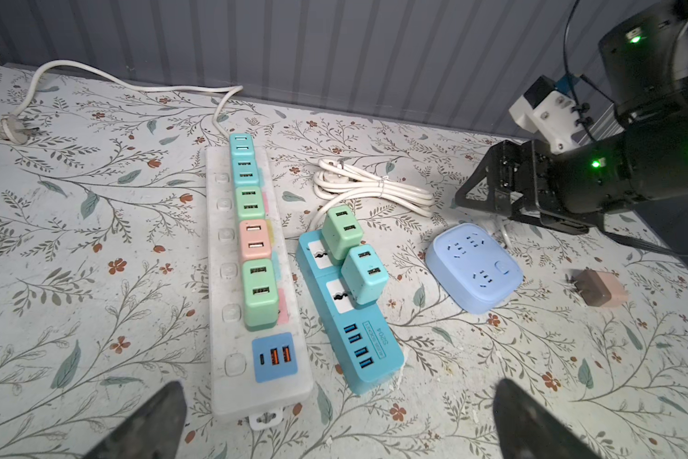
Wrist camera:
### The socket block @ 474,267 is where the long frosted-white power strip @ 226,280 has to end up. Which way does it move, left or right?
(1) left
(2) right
(2)

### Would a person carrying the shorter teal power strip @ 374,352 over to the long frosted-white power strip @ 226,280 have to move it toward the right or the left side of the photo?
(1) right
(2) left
(2)

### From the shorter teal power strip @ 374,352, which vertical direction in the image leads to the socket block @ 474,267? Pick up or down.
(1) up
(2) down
(1)

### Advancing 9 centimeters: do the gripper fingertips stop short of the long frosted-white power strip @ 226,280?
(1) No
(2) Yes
(2)

